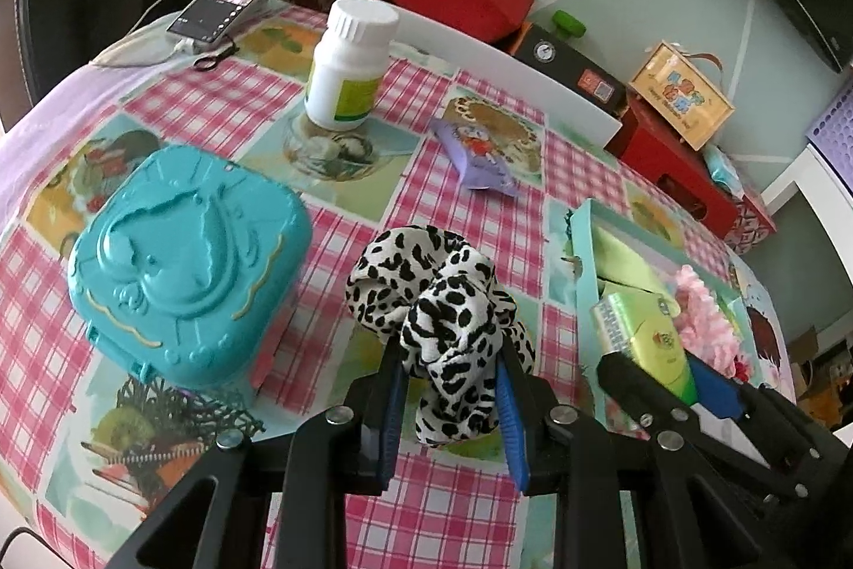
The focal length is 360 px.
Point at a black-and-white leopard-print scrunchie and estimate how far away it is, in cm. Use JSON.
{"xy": [449, 328], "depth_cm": 10.0}
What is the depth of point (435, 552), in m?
0.133
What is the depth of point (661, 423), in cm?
10.1
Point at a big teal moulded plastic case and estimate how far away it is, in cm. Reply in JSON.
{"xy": [181, 272], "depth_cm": 8.5}
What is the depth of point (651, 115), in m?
0.597
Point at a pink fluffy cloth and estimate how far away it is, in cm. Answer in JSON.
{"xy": [717, 349], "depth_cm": 25.3}
